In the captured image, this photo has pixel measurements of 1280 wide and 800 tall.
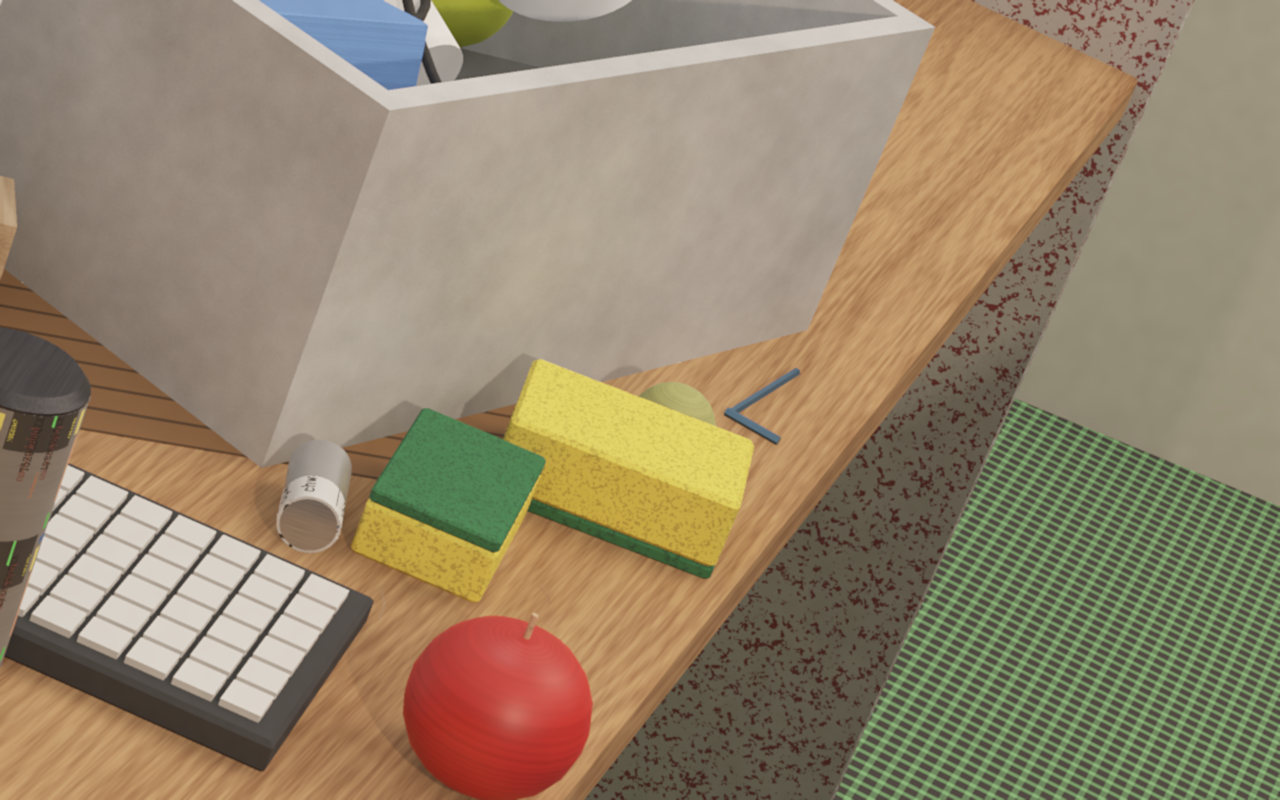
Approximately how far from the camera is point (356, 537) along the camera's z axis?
1.582 metres

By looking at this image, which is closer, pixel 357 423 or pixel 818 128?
pixel 357 423

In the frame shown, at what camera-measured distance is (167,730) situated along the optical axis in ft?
4.681

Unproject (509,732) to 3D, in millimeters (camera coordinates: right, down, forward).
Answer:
(-47, 121, 1423)

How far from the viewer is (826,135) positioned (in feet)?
6.032

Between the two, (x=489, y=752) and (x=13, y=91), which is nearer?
(x=489, y=752)

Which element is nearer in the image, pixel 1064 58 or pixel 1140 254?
pixel 1064 58

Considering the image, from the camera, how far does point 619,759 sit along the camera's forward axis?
2724 mm

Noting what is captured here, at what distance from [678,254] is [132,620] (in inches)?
16.74

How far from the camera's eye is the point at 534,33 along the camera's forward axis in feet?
6.533

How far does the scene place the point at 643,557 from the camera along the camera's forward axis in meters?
1.670

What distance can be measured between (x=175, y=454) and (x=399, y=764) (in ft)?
0.686

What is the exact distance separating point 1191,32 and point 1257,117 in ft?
0.387

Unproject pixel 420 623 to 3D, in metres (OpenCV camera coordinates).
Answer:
(-0.087, 0.089, 1.557)

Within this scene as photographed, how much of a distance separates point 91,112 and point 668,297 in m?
0.301

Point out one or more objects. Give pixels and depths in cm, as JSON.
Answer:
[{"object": "hex key", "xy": [753, 399], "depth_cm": 183.6}, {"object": "battery", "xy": [314, 496], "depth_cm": 156.1}]

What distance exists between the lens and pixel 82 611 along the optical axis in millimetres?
1444

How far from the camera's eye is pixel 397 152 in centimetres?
156.9
